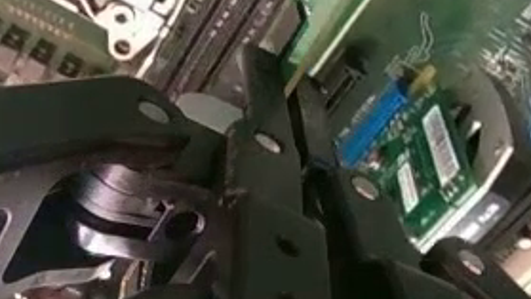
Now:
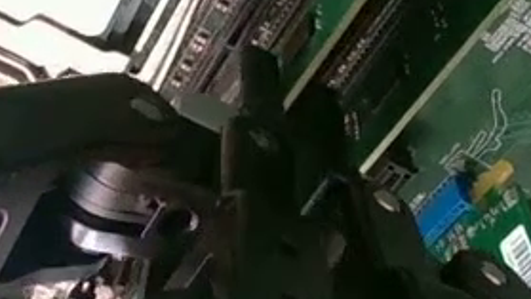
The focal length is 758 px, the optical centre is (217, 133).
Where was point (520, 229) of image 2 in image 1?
[436, 109]
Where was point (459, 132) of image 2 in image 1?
[398, 46]
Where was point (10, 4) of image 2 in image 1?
out of view
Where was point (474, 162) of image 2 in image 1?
[411, 70]
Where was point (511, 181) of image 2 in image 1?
[434, 80]
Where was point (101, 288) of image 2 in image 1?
hidden
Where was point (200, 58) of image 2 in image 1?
out of view
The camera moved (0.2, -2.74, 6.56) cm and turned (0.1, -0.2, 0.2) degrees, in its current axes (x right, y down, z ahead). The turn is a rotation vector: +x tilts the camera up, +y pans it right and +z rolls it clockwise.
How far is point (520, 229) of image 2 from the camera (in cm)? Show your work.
Same point in image 1: (436, 109)
Lens distortion: small
Corrected for the turn = (436, 109) rotated by (-0.1, 0.2, -0.2) degrees = (439, 110)
Shift in y = 110 - 229 = -119 px
Pixels from centre = 110 - 133 = -23 px
Depth = (focal length * move down - pixels from centre * move ahead) / shift = (758 * (-2.74) - (-23) * 6.56) / (-119) = (-2076.92 - (-150.88)) / (-119) = -1926.04 / (-119) = 16.2 cm
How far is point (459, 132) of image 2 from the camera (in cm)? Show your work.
Same point in image 1: (398, 46)
Lens distortion: small
Corrected for the turn = (398, 46) rotated by (-0.1, 0.2, -0.2) degrees = (400, 47)
Shift in y = 47 - 132 = -85 px
Pixels from centre = 47 - 133 = -86 px
Depth = (focal length * move down - pixels from centre * move ahead) / shift = (758 * (-2.74) - (-86) * 6.56) / (-85) = (-2076.92 - (-564.16)) / (-85) = -1512.76 / (-85) = 17.8 cm
